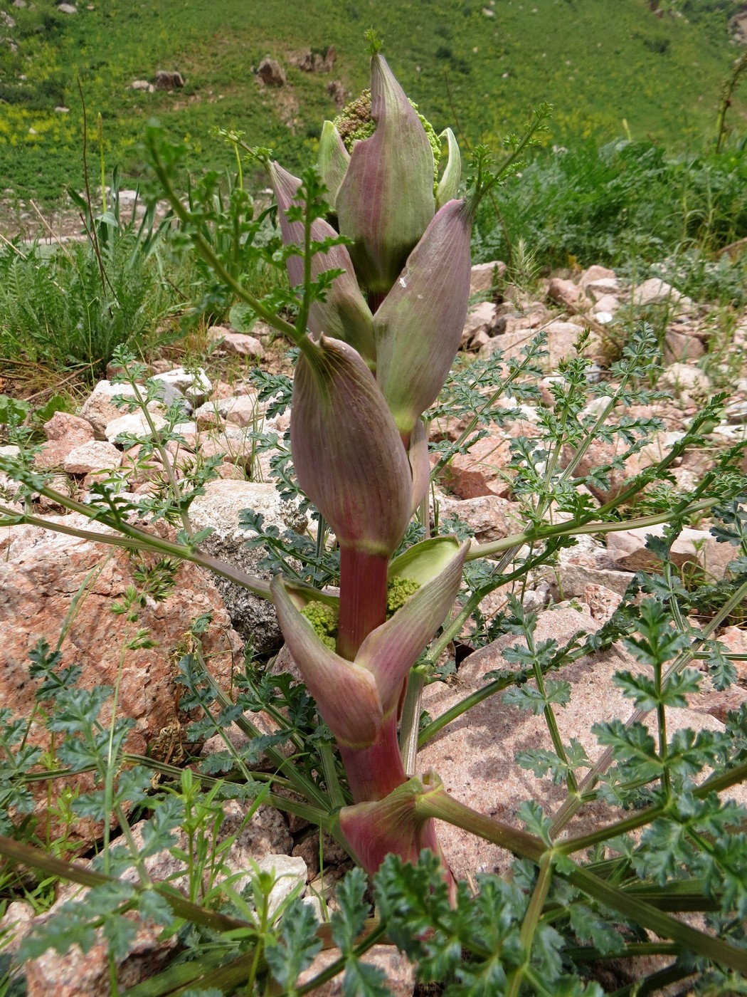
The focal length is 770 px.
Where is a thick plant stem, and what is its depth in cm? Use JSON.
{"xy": [360, 598], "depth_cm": 45.6}
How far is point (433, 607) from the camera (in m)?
0.445
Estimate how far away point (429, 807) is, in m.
0.422
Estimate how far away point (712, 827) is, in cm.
34.0
